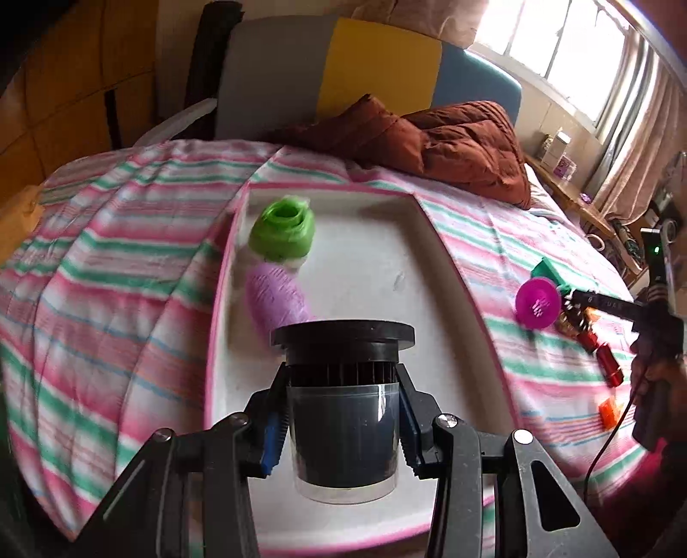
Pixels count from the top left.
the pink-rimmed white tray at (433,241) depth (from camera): 241 millimeters.
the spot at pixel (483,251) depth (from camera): 297 millimeters.
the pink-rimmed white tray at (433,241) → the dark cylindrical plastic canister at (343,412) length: 208 millimeters.
